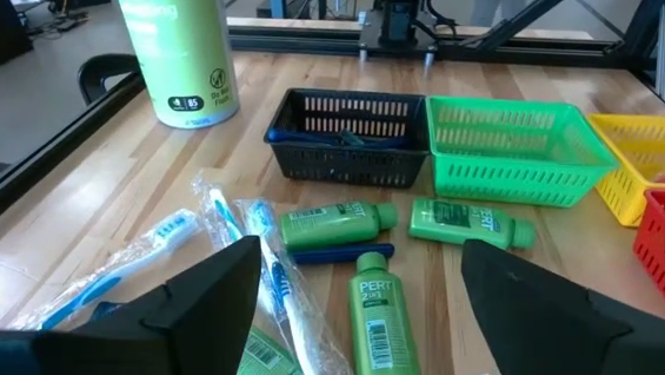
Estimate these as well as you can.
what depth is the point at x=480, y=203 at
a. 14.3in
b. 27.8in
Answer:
a.
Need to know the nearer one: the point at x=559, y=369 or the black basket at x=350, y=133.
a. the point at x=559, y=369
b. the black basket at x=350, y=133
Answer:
a.
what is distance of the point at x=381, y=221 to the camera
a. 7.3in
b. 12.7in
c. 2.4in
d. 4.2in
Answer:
b.
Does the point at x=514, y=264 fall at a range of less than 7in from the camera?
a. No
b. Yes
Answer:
b.
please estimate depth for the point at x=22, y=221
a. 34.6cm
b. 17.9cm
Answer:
a.
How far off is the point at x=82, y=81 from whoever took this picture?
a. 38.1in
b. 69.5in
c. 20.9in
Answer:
c.
